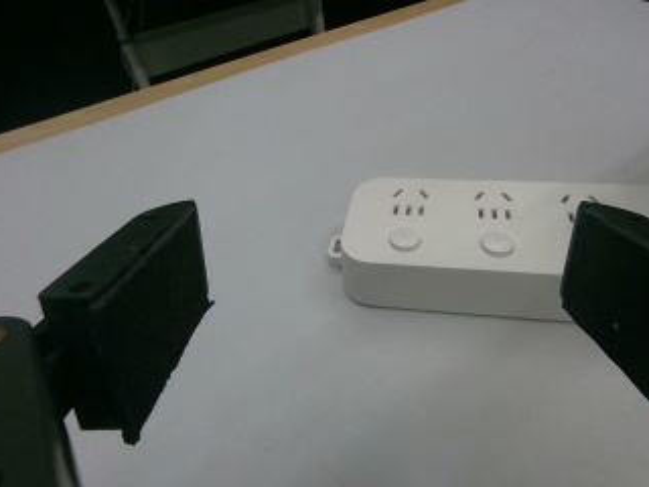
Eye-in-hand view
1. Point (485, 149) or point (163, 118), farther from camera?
Point (163, 118).
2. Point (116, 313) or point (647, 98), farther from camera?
Point (647, 98).
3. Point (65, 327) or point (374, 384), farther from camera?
Point (374, 384).
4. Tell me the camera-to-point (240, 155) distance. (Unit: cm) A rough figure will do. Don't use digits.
Thirty-six centimetres.
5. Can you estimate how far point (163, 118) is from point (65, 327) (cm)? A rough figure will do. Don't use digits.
Forty centimetres.
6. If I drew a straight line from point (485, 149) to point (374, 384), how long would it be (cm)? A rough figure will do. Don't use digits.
Twenty-one centimetres.
